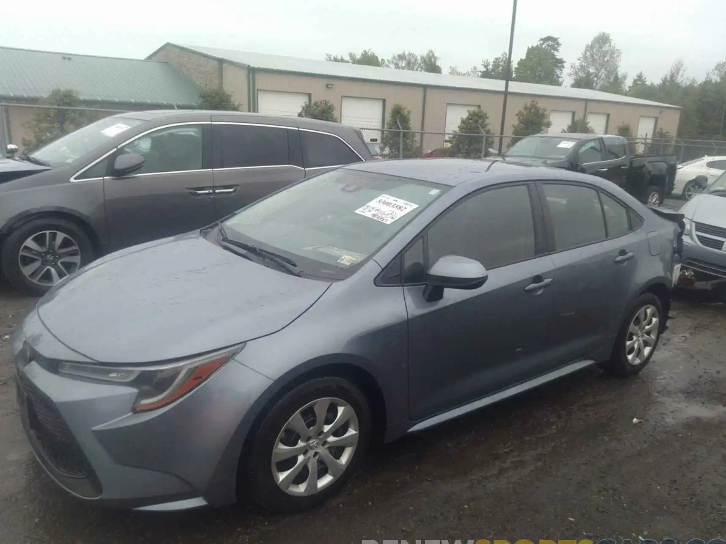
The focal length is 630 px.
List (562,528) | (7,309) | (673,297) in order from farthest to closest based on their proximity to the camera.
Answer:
1. (673,297)
2. (7,309)
3. (562,528)

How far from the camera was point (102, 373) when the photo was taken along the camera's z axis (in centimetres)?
260

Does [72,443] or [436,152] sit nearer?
[72,443]

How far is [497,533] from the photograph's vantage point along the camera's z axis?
9.61 feet

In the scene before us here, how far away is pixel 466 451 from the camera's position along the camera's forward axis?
3628 millimetres

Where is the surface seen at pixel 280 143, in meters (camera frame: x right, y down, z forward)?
(-0.91, -1.43, 6.98)

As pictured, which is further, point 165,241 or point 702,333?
point 702,333

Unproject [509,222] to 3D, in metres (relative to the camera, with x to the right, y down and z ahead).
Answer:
(0.90, -0.30, 3.82)

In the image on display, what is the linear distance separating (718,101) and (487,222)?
58089mm

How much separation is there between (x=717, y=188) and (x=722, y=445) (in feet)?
17.5

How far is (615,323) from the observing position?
443 centimetres

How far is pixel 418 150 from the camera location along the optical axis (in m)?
22.3

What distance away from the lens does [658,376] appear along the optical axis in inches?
194

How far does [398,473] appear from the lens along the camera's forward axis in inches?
133

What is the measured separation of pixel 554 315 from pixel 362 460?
1.57 m

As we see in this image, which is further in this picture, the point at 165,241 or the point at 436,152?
the point at 436,152

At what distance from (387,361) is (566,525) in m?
1.18

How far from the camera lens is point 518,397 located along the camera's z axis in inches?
173

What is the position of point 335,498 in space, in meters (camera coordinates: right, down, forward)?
(-0.14, 1.13, 3.11)

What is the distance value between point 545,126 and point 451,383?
3274 centimetres

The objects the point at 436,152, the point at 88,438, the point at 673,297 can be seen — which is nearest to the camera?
the point at 88,438

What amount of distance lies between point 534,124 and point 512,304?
29.2 meters

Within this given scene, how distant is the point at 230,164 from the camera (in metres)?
6.68
